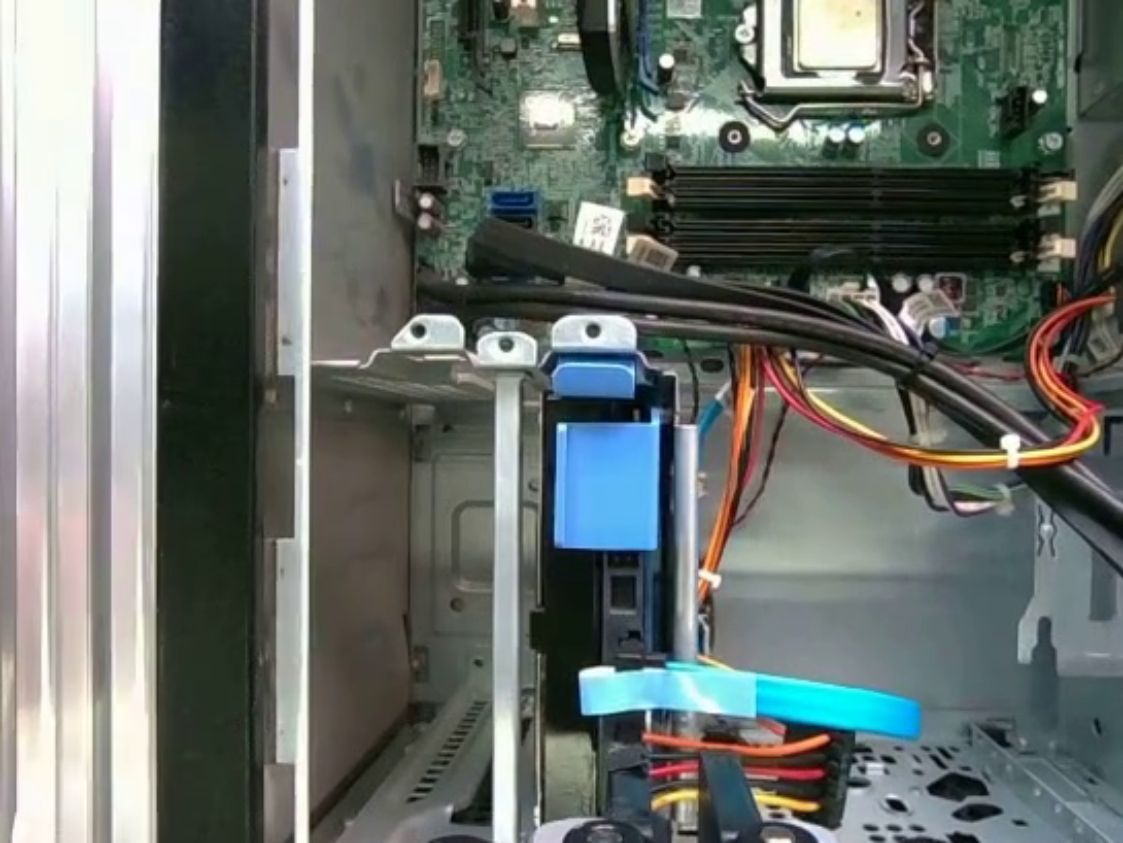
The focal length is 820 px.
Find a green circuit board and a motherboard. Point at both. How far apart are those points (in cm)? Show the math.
Green circuit board: at (1002, 5), depth ≈ 30.4 cm
Motherboard: at (755, 118), depth ≈ 30.6 cm
Offset across the image ≈ 10.3 cm
Depth offset = 30.6 - 30.4 = 0.2 cm
Total distance = √(offset across the image² + depth offset²) = √(10.3² + 0.2²) = 10.3 cm
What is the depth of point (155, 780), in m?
0.15
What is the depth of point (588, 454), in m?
0.17
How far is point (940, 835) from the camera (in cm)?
23.8
